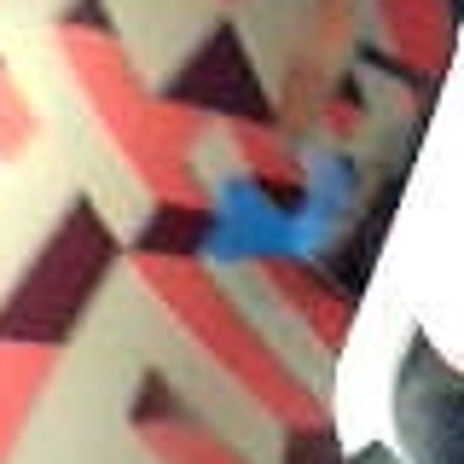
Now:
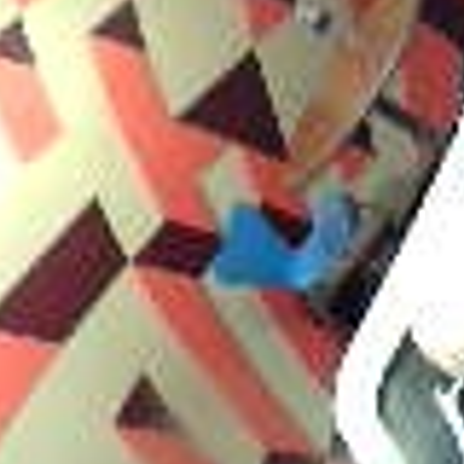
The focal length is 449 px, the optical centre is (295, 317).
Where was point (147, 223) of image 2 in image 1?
[138, 207]
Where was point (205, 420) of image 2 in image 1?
[220, 405]
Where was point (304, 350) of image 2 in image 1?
[314, 319]
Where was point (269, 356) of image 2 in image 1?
[279, 330]
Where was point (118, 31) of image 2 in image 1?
[84, 16]
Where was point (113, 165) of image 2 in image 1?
[95, 153]
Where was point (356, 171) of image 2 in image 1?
[349, 126]
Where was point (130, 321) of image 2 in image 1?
[131, 312]
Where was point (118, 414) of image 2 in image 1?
[130, 410]
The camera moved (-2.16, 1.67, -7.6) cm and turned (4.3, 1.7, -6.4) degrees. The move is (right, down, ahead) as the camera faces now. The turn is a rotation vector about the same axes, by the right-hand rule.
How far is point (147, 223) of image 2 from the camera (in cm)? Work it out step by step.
Match in image 1: (138, 207)
Lens distortion: too large to triangulate
Estimated depth ≈ 210.0 cm
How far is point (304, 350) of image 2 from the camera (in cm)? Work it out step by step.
Match in image 1: (314, 319)
Lens distortion: small
Corrected for the turn = (314, 319) rotated by (-4.3, -1.7, 6.4) degrees = (299, 354)
Parallax in x = 299 - 304 = -5 px, too small to triangulate
Estimated depth ≈ 228.3 cm
